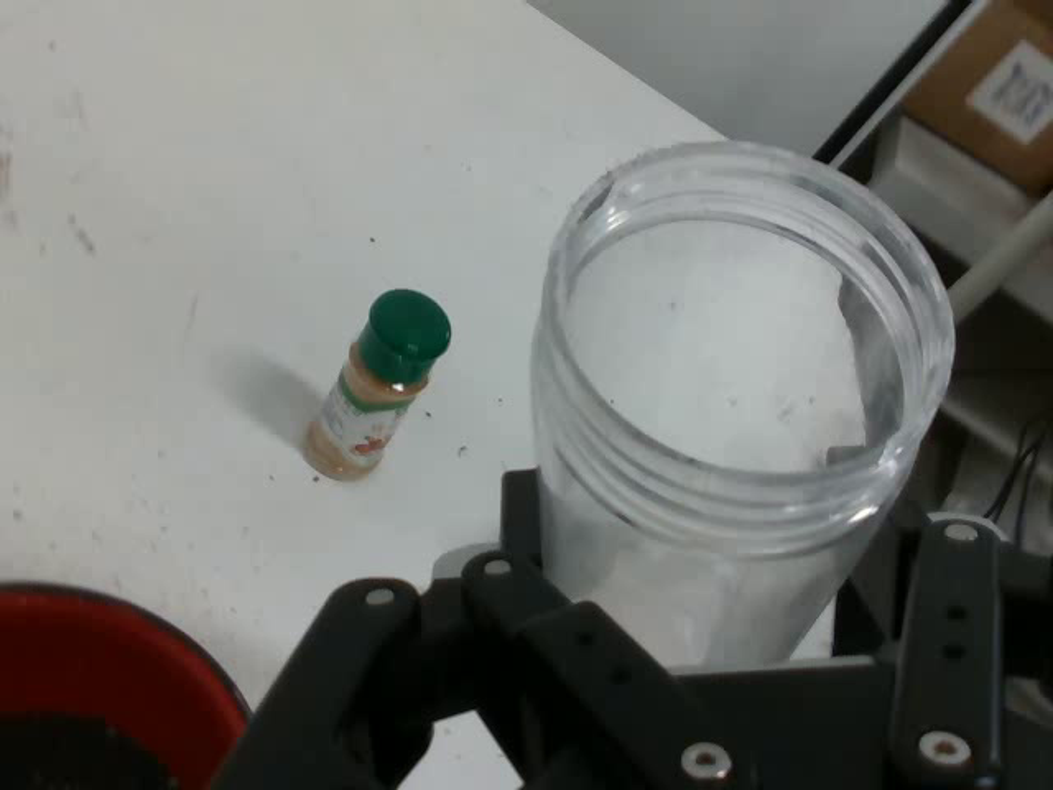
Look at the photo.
Operator: which is nearer, the green-capped spice bottle or the red bowl
Robot: the red bowl
Operator: how wide the green-capped spice bottle is?
Robot: 3.3 centimetres
